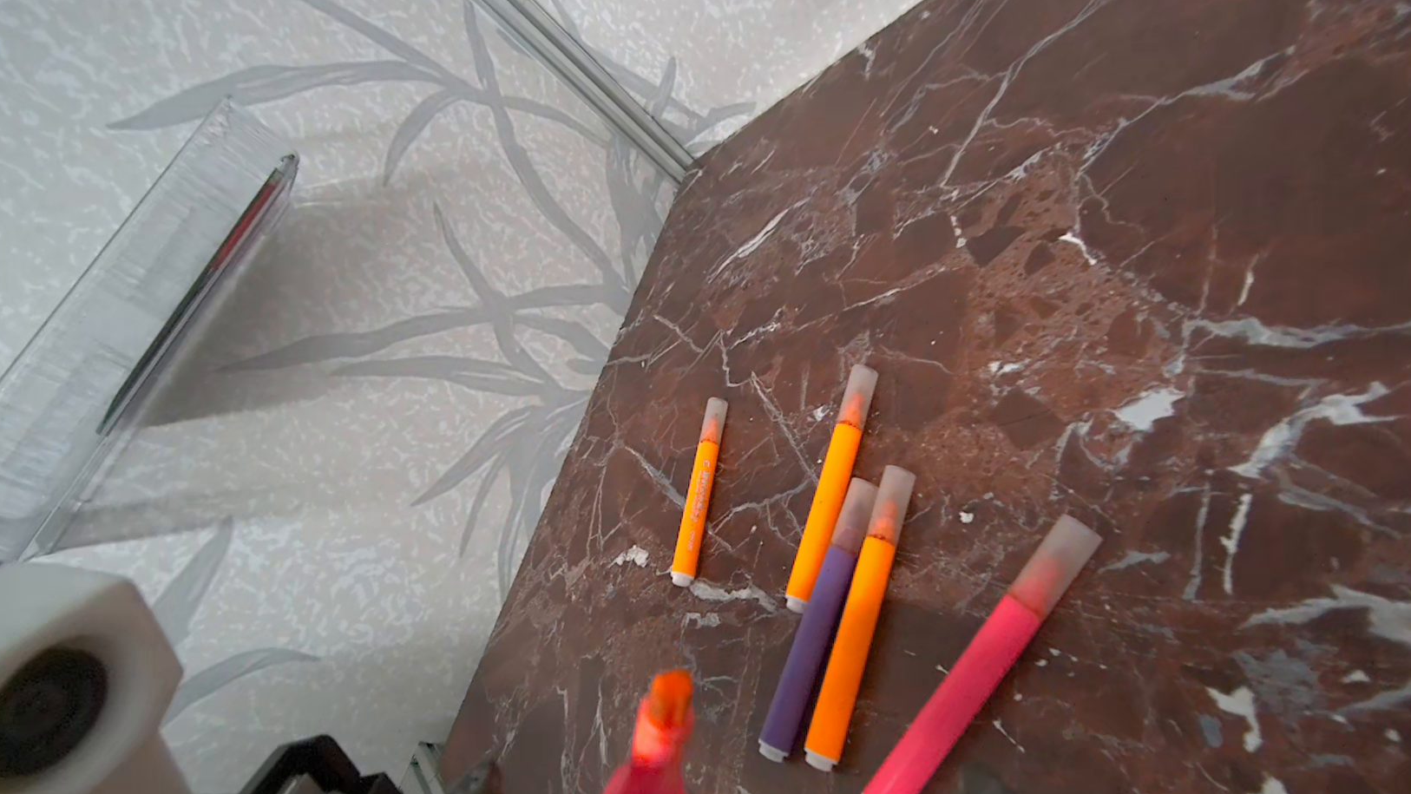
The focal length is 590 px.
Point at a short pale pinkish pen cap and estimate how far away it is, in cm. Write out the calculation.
Location: (1068, 545)
Opposite edges: (1025, 605), (1083, 525)
Size in the image = sqrt((1083 - 1025)^2 + (605 - 525)^2) = 99 px
True size: about 3.5 cm
Depth = focal length * true size / size in the image = 590 * 3.5 / 99 = 20.9 cm
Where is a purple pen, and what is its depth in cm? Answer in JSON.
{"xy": [803, 668], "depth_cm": 28.1}
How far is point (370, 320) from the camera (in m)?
0.597
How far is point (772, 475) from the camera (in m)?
0.374
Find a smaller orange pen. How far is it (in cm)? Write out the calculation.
Location: (686, 548)
Opposite edges: (680, 586), (719, 398)
Size in the image = sqrt((719 - 680)^2 + (586 - 398)^2) = 192 px
True size: about 13.5 cm
Depth = focal length * true size / size in the image = 590 * 13.5 / 192 = 41.5 cm
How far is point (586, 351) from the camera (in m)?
0.735
